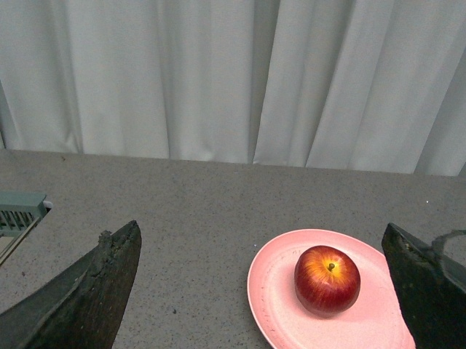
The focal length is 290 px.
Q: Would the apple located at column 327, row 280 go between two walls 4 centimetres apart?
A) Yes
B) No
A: B
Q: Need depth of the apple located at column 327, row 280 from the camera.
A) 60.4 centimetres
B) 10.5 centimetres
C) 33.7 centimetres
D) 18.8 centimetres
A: C
